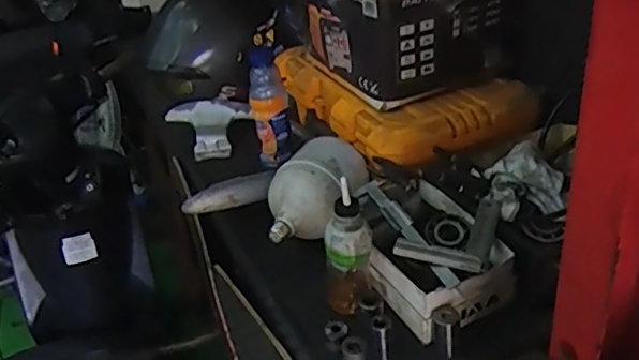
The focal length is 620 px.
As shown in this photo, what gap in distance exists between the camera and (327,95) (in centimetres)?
112.8

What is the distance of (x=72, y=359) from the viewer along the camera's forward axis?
1.61 meters

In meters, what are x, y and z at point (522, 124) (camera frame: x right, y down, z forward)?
(0.328, -0.089, 0.995)

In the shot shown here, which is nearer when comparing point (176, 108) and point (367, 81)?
point (367, 81)

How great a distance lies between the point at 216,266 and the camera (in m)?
0.97

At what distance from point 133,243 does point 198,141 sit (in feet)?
2.27

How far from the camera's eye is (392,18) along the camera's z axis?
91.4 centimetres

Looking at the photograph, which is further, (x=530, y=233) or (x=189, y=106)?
(x=189, y=106)

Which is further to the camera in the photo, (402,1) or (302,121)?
(302,121)

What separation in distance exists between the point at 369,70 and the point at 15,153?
2.441 ft

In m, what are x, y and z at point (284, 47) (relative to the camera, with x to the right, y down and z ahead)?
(-0.074, -0.281, 1.307)

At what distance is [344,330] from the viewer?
72.9cm

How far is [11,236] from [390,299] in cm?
109.7

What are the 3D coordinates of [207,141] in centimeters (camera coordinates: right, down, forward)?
(-21.3, -7.2, 117.3)

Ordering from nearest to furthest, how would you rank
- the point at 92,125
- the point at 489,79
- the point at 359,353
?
the point at 359,353 → the point at 489,79 → the point at 92,125

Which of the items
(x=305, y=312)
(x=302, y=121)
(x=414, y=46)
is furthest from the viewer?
(x=302, y=121)

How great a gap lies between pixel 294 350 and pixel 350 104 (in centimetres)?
42.1

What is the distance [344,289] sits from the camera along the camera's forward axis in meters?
0.77

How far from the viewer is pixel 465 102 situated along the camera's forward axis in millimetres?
984

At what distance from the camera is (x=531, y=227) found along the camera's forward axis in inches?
33.11

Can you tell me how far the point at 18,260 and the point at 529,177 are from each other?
1.32 metres

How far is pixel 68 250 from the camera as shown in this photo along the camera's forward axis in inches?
62.40

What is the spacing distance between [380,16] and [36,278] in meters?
1.23
